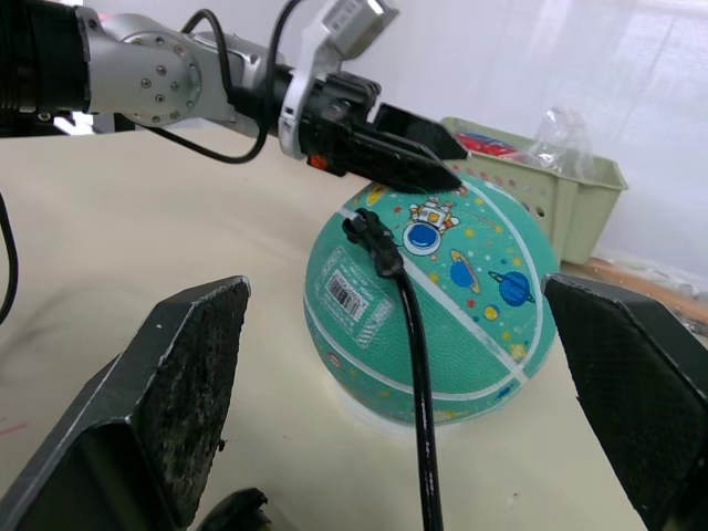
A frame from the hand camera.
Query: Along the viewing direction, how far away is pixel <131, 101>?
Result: Approx. 25.1 centimeters.
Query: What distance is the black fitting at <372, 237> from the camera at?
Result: Approx. 22.6 centimeters.
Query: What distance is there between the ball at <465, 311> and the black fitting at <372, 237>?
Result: Approx. 6.3 centimeters.
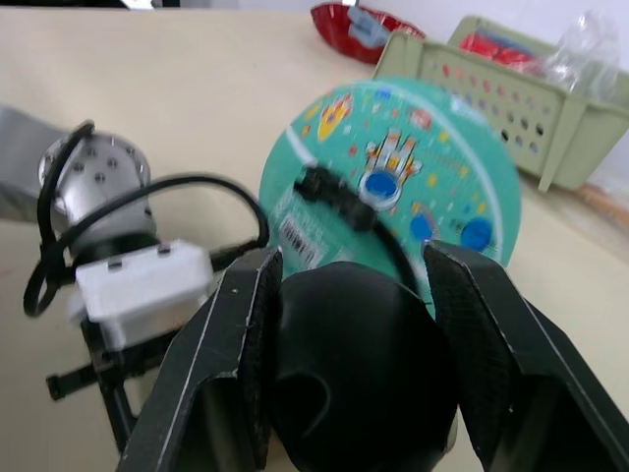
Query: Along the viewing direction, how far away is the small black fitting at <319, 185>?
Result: Approx. 19.0 centimeters.
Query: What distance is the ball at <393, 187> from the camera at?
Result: Approx. 19.6 centimeters.
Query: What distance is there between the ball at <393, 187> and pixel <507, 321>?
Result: Approx. 14.0 centimeters.
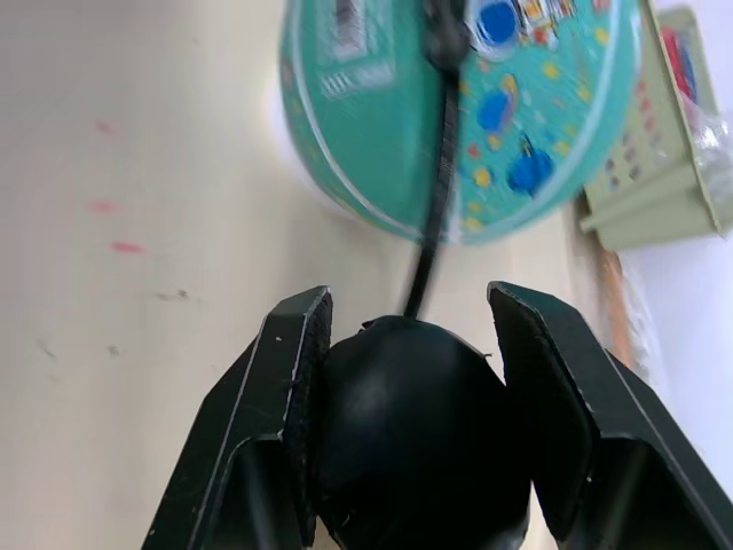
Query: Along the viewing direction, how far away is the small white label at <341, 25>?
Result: Approx. 15.8 centimeters.
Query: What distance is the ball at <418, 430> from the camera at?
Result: Approx. 7.1 centimeters.
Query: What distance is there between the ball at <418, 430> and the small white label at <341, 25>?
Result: Approx. 14.3 centimeters.
